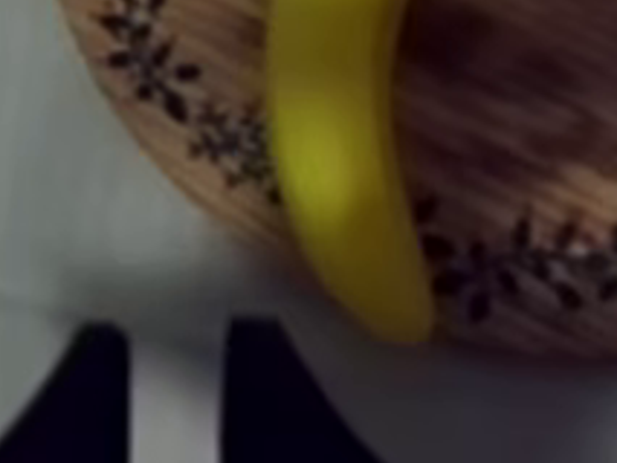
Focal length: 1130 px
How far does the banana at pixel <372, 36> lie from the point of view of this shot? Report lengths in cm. 25.9
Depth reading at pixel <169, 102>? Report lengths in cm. 30.0
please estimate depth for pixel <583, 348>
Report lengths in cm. 26.9
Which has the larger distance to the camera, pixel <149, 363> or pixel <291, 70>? pixel <149, 363>
